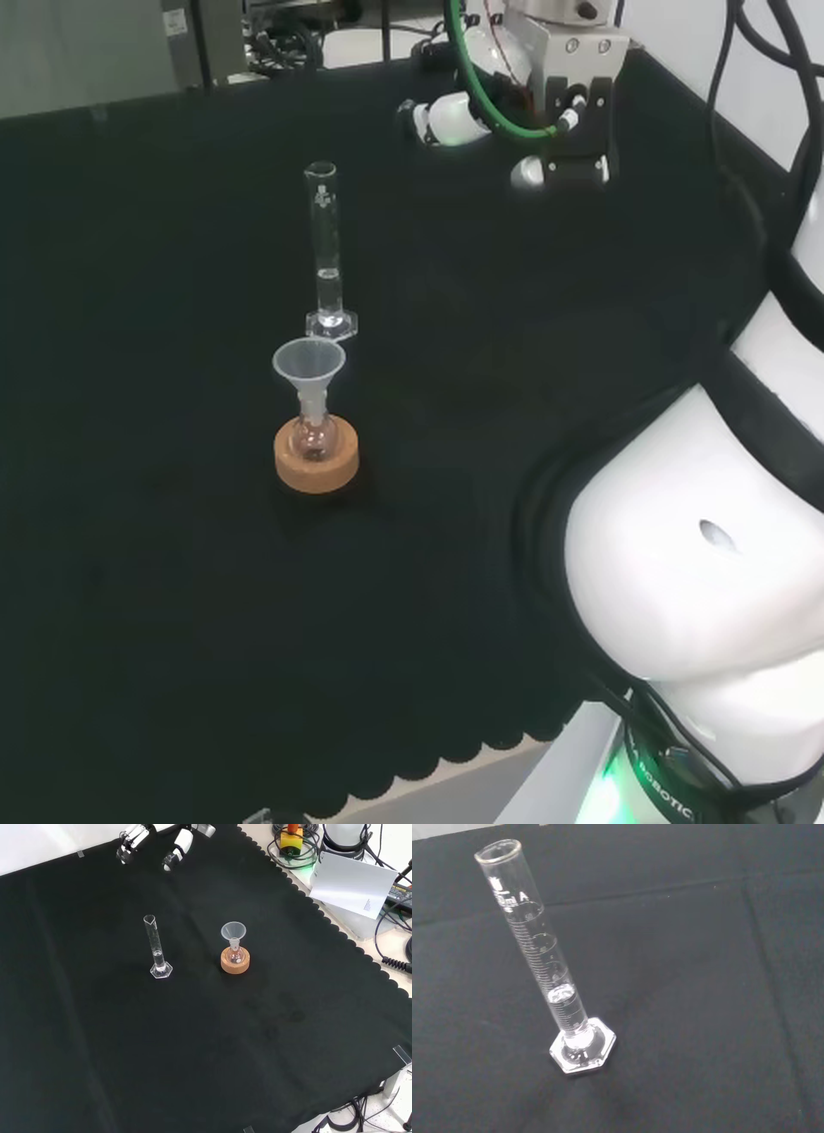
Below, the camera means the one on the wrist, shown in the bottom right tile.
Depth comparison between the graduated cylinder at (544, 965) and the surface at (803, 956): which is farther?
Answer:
the surface at (803, 956)
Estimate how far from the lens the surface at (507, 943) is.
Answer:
52 cm
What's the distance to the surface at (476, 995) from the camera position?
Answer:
45 cm
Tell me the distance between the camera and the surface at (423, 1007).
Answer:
46 cm
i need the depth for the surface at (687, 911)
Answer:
49 cm
